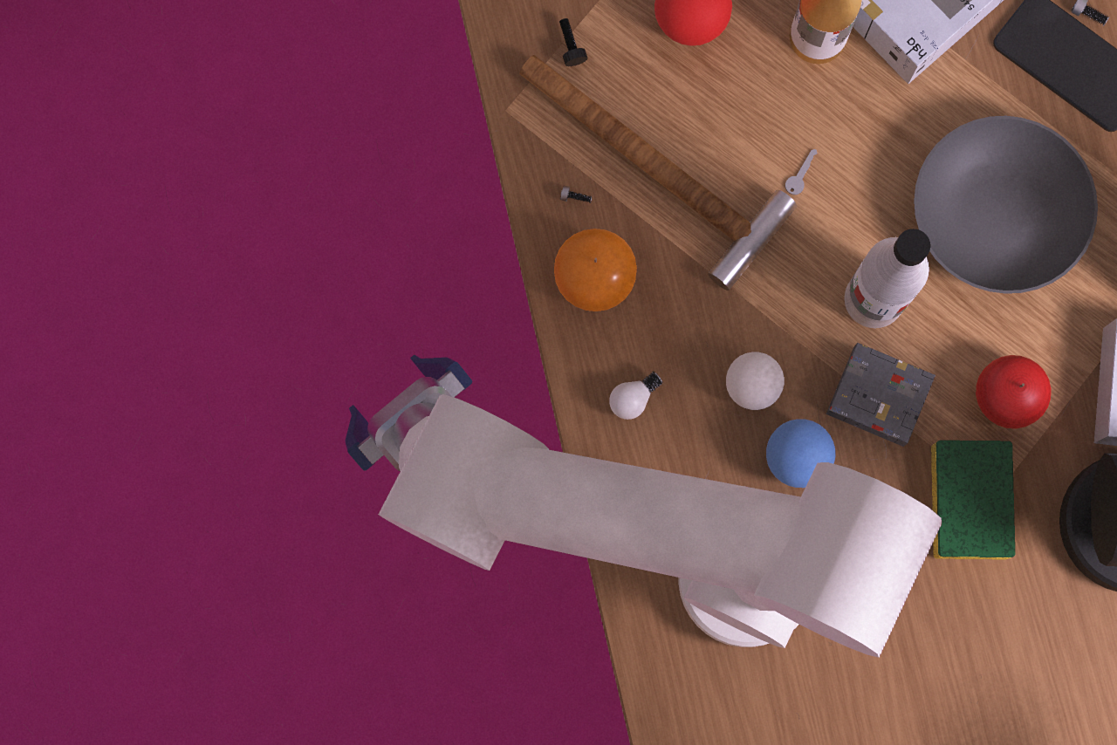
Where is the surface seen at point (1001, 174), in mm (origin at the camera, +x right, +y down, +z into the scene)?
(446, -199, 1973)

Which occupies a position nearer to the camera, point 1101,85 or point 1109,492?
point 1109,492

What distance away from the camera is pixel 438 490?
5.004 ft

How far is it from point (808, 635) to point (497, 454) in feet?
1.663

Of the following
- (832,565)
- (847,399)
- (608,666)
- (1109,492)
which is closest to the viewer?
(832,565)

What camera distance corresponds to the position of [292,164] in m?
2.821

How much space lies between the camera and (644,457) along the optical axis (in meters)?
1.932

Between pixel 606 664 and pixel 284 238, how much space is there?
758mm

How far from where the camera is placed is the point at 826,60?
1.991m

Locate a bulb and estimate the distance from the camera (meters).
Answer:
[633, 396], 1.907 meters

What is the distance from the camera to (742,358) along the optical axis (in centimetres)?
190.3

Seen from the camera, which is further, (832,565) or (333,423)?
(333,423)

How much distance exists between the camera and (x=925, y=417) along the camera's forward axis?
6.353 ft

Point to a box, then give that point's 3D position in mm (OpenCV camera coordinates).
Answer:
(880, 394), at (315, 22, 1912)

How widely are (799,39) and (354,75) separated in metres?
1.038

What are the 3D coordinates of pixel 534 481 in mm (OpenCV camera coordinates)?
(-18, 84, 1506)

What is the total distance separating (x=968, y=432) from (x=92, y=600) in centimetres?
133.8

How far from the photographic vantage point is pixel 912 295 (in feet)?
5.953

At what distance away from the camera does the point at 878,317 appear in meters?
1.901
